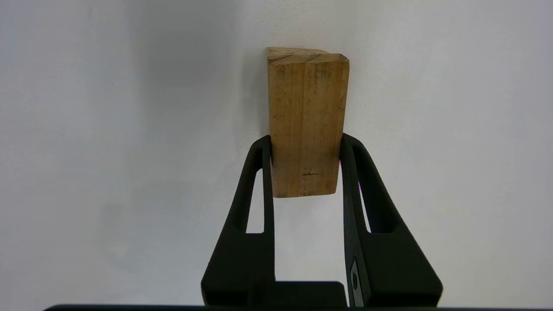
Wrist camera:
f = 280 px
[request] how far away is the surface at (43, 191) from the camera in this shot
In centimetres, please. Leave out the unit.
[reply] 16.5
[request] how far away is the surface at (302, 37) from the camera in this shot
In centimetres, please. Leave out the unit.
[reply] 13.4
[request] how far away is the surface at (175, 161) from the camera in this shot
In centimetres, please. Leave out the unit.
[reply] 16.6
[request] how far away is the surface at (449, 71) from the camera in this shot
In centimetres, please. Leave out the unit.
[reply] 14.3
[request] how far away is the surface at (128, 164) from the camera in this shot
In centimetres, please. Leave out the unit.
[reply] 16.5
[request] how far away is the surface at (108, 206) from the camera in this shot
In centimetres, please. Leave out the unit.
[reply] 17.5
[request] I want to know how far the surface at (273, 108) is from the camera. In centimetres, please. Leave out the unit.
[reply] 13.3
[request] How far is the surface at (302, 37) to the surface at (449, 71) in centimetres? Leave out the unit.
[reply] 8.3
